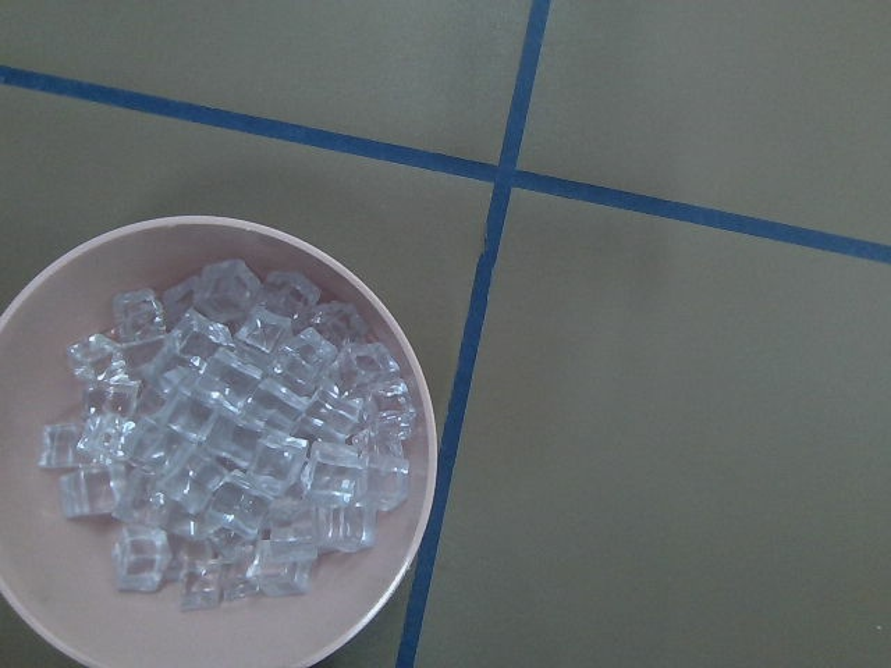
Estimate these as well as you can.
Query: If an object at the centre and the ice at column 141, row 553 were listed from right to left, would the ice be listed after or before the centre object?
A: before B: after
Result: B
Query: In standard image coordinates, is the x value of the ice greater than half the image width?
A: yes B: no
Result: B
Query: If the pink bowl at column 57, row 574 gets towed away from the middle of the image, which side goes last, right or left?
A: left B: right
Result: B
